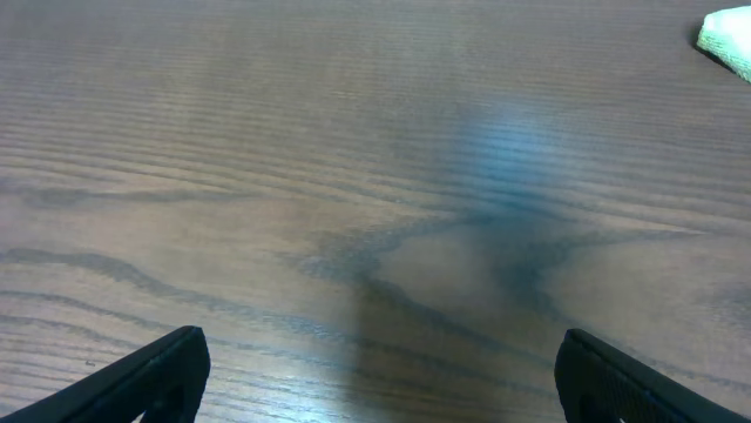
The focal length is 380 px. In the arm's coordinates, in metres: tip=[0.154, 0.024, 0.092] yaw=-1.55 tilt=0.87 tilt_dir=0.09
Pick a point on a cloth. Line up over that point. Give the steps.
Cloth: at (725, 28)
Spot straight below the gripper: (390, 363)
Offset right in the image ≈ 0.212 m
Offset up in the image ≈ 0.197 m
Image right, in the arm's axes = (cos(yaw), sin(yaw)) = (cos(-1.55), sin(-1.55)) = (0.021, -1.000)
Image up, in the arm's axes = (-sin(yaw), cos(yaw)) = (1.000, 0.021)
Move = offset right × image right + offset up × image up = 0.212 × (0.021, -1.000) + 0.197 × (1.000, 0.021) = (0.201, -0.208) m
New position = tip + move = (0.154, 0.024) + (0.201, -0.208) = (0.355, -0.184) m
Distance to move = √(0.201² + (-0.208)²) = 0.289 m
Lined up before the move (within 0.02 m)? 0.289 ≥ 0.02, so no
